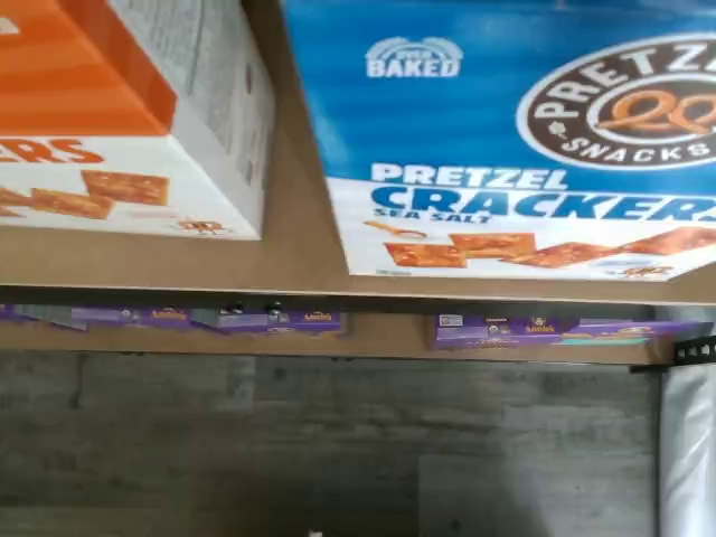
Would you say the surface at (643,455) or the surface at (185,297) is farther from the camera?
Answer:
The surface at (643,455)
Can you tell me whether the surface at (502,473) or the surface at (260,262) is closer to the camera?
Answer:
The surface at (260,262)
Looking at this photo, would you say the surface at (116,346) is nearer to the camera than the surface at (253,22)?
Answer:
No
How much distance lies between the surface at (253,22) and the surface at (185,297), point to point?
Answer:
Around 5.4 inches
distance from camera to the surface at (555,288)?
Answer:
Around 11.9 inches
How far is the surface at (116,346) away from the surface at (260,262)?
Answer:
Around 28.9 inches
